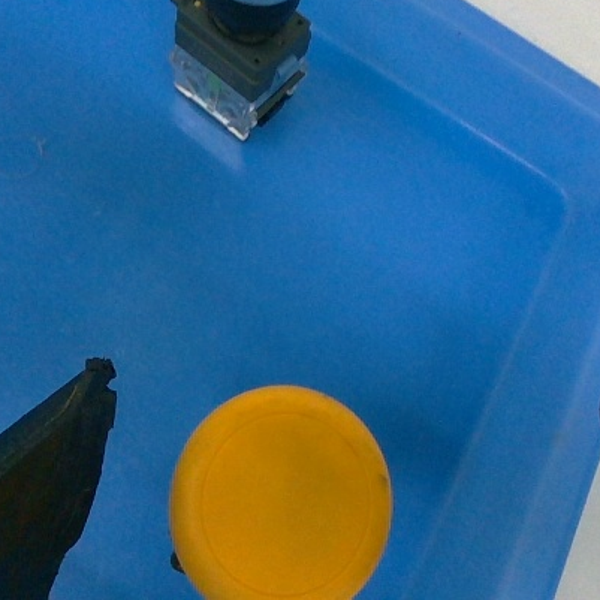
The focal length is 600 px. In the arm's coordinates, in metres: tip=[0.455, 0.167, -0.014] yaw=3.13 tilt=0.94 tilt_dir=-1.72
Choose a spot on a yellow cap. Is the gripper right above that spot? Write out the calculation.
Yellow cap: pixel (282, 490)
Where the gripper would land: (348, 398)
Error right in the image ≈ -0.011 m
Error up in the image ≈ -0.015 m
Image right, in the arm's axes = (cos(yaw), sin(yaw)) = (cos(3.13), sin(3.13)) = (-1.000, 0.012)
Image up, in the arm's axes = (-sin(yaw), cos(yaw)) = (-0.012, -1.000)
Move = error right × image right + error up × image up = -0.011 × (-1.000, 0.012) + (-0.015) × (-0.012, -1.000) = (0.011, 0.015) m
New position = tip + move = (0.455, 0.167) + (0.011, 0.015) = (0.466, 0.182) m
Length of the move = √(0.011² + 0.015²) = 0.019 m
Lined up (within 0.02 m)? 0.019 < 0.02, so yes
